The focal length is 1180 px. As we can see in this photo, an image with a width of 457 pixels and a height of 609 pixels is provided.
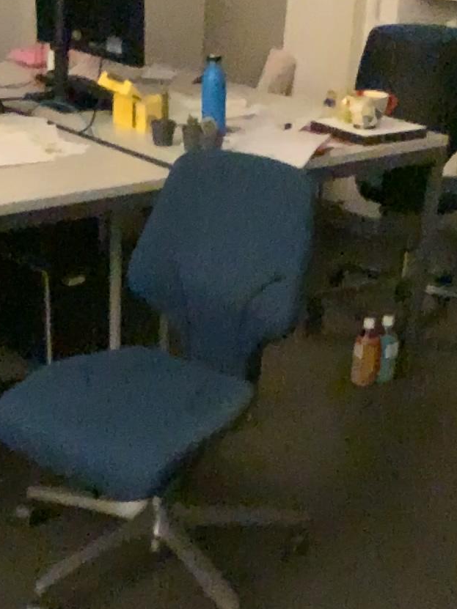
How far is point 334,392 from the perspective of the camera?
11.3 ft

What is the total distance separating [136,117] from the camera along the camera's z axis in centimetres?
327

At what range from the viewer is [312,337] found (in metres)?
3.85

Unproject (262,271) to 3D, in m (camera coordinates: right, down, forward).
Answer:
(0.07, -0.07, 2.41)

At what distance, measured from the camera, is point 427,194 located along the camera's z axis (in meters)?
3.45

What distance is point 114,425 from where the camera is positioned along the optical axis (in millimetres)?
2236

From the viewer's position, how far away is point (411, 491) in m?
2.92

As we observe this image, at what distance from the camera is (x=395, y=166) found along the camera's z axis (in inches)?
137

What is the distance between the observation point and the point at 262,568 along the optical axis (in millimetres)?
2547

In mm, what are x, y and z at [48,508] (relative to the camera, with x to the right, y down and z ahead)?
(-423, 477, 2719)

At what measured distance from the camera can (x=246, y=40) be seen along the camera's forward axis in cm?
497
